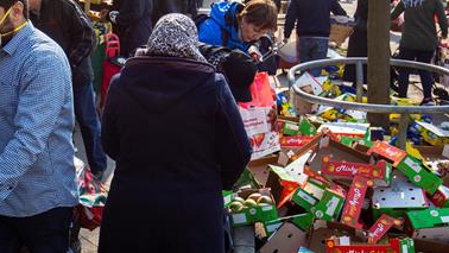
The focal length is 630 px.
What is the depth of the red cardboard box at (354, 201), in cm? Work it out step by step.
Endpoints: (363, 176), (348, 226)
True size ~ 31.5 cm
Size in the image = sqrt((363 - 348)**2 + (226 - 176)**2) = 52 px
Depth = focal length * true size / size in the image = 630 * 31.5 / 52 = 381.6 cm
